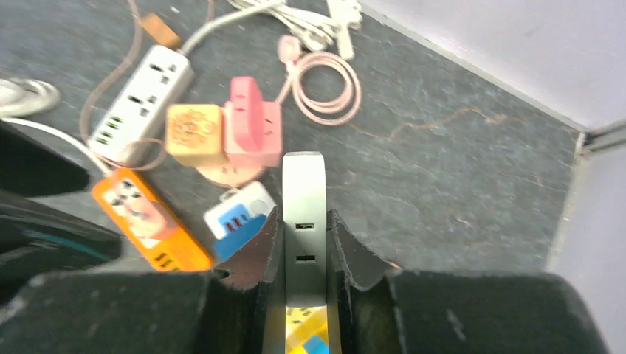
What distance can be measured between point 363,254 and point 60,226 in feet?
0.38

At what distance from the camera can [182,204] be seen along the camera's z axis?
0.40 meters

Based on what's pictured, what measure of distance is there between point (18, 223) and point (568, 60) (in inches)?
22.80

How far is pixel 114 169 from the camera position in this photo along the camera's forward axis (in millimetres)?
394

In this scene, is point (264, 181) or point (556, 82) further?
point (556, 82)

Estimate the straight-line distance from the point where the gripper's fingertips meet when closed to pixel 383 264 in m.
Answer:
0.07

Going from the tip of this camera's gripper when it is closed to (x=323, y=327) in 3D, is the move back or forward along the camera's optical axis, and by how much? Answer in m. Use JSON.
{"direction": "forward", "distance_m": 0.161}

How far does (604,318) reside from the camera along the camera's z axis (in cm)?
37.8

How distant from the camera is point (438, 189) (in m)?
0.45

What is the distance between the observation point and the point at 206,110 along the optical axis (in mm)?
339

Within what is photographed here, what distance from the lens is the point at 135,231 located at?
1.170 ft

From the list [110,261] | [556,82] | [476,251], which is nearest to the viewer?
[110,261]

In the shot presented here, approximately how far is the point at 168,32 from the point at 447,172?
1.405 ft

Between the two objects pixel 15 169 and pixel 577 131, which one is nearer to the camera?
pixel 15 169

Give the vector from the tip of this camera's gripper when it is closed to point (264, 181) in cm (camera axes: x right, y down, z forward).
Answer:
(-6.0, -1.3, 27.0)

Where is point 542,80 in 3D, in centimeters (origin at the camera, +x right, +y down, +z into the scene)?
(34.6, -14.7, 47.2)

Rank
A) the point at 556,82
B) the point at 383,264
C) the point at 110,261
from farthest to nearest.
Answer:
the point at 556,82 → the point at 110,261 → the point at 383,264

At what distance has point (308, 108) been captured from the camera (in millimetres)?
448

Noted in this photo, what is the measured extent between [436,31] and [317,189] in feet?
1.54

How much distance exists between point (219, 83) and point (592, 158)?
581 mm

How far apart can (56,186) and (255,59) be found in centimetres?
33.2

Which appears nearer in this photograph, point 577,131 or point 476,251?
point 476,251

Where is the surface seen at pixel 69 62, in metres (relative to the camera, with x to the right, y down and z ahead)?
(-0.323, -0.155, 0.421)

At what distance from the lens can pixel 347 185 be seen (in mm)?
432

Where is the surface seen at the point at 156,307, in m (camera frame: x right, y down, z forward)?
(-0.016, 0.013, 0.032)

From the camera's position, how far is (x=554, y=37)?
41.0 cm

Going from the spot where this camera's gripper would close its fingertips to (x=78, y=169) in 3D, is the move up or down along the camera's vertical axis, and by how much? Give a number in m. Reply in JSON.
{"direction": "up", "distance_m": 0.022}
